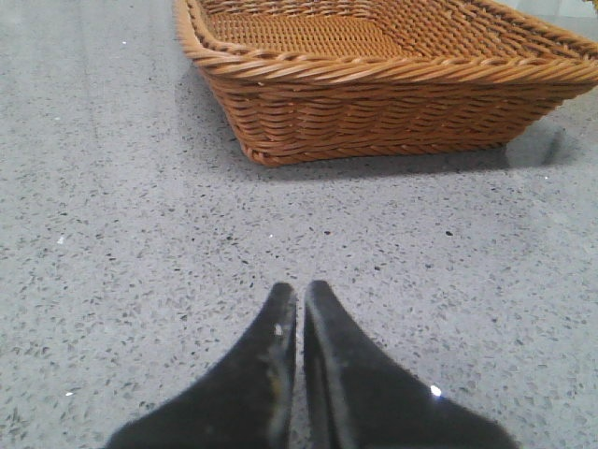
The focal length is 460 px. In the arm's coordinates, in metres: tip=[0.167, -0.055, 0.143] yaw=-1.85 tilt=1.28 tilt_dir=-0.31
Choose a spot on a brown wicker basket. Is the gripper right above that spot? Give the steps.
Brown wicker basket: pixel (375, 94)
Where the gripper would land: (281, 416)
Error right in the image ≈ 0.034 m
Error up in the image ≈ 0.127 m
Image right, in the arm's axes = (cos(yaw), sin(yaw)) = (cos(-1.85), sin(-1.85)) = (-0.276, -0.961)
Image up, in the arm's axes = (-sin(yaw), cos(yaw)) = (0.961, -0.276)
Move = error right × image right + error up × image up = 0.034 × (-0.276, -0.961) + 0.127 × (0.961, -0.276) = (0.113, -0.068) m
New position = tip + move = (0.167, -0.055) + (0.113, -0.068) = (0.280, -0.123) m
Distance to move = √(0.113² + (-0.068)²) = 0.132 m
Lined up (within 0.02 m)? 0.132 ≥ 0.02, so no
